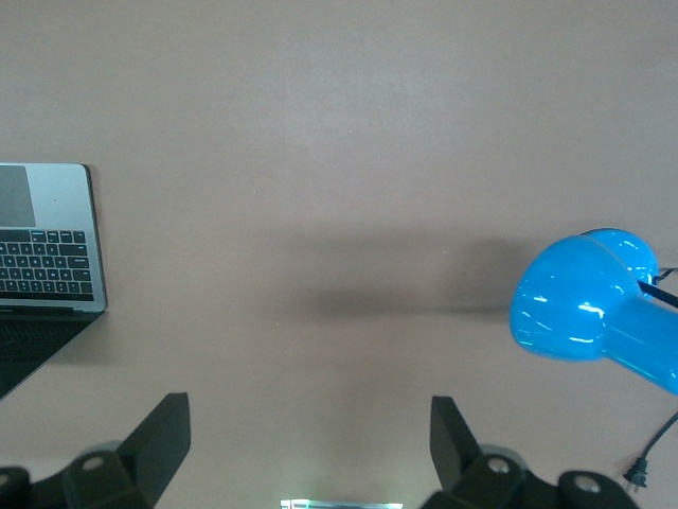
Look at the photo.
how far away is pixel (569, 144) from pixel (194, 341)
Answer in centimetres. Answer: Approximately 57.8 cm.
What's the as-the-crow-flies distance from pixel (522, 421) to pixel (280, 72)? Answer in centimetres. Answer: I'd say 59.8 cm.
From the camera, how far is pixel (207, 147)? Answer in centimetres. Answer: Depth: 53.6 cm.
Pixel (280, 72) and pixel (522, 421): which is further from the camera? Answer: Pixel (522, 421) lies farther out.
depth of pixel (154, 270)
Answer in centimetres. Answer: 58.1 cm, roughly.
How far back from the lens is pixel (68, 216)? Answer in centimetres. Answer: That's 56.0 cm.
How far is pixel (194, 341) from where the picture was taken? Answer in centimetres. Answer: Maybe 60.5 cm.
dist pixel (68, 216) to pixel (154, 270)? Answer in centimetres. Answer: Best guess: 13.5 cm.
